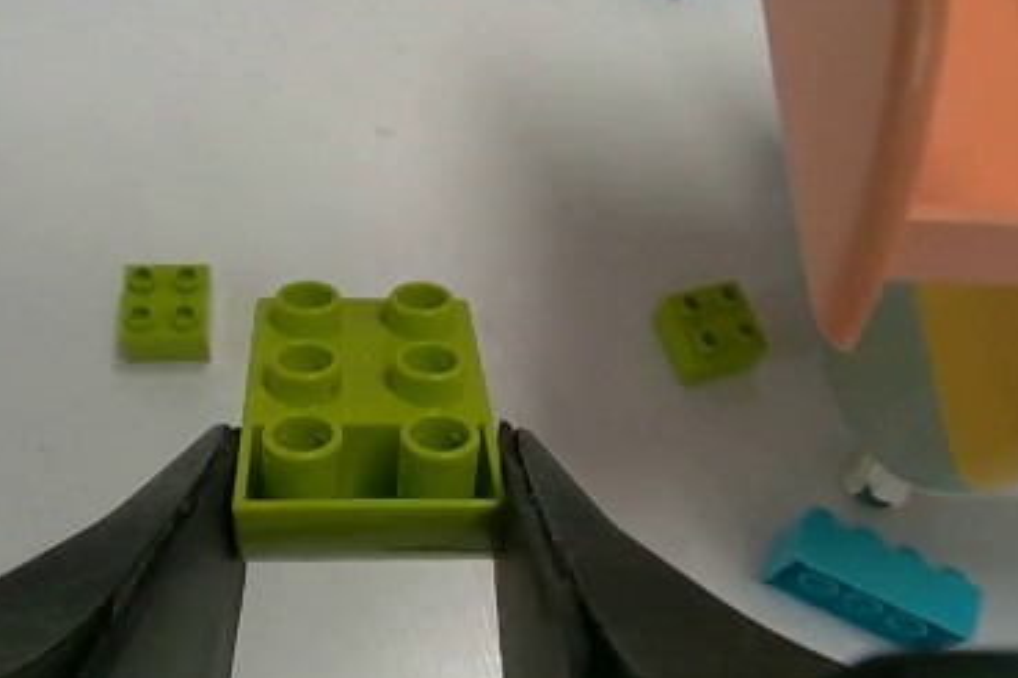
> If you flipped this picture across its vertical axis, on which side of the lime brick at x=368, y=417 would the small teal brick at x=881, y=588 be: left or right?
A. right
B. left
B.
> If the small teal brick at x=881, y=588 gets towed away from the middle of the image, which side goes first, right or left?
A. right
B. left
A.
